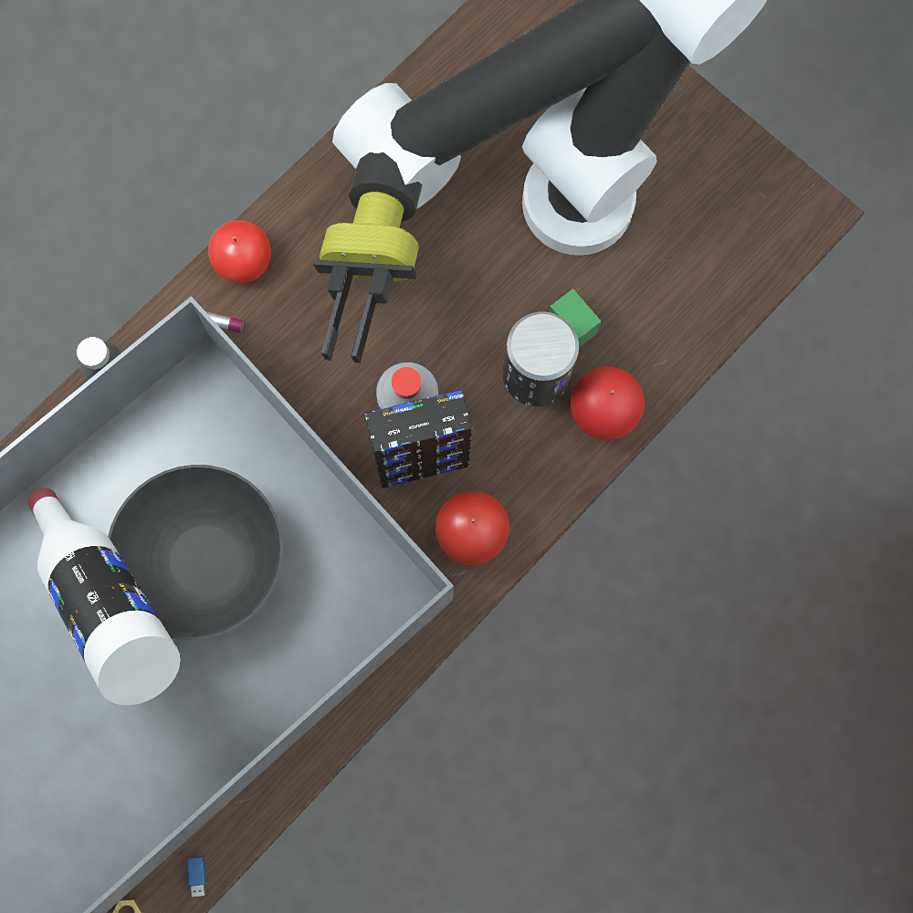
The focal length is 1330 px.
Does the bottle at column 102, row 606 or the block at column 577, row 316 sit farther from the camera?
the block
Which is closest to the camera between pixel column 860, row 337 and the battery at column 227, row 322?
the battery at column 227, row 322
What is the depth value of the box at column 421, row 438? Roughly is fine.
1.3 m
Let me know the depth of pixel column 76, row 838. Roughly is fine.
1.4 m
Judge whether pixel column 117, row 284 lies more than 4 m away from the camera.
no
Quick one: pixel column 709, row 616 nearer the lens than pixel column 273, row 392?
no
